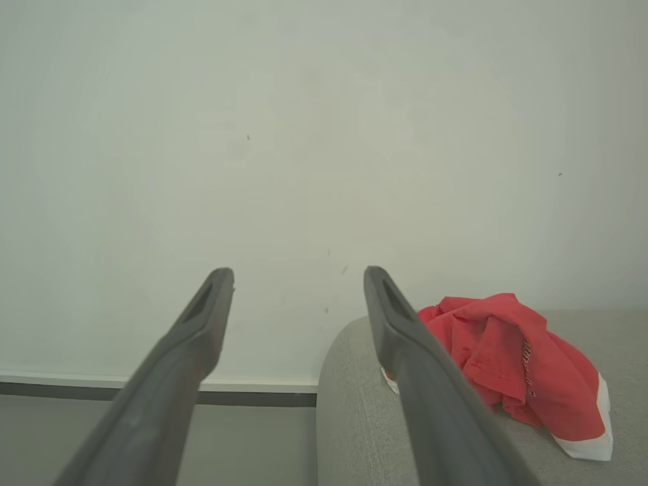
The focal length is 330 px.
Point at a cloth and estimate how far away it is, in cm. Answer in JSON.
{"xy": [528, 372], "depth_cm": 27.6}
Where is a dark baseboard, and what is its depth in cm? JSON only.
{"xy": [243, 399], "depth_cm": 74.8}
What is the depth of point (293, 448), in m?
0.662
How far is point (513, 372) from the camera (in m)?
0.282
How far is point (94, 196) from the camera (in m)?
0.592
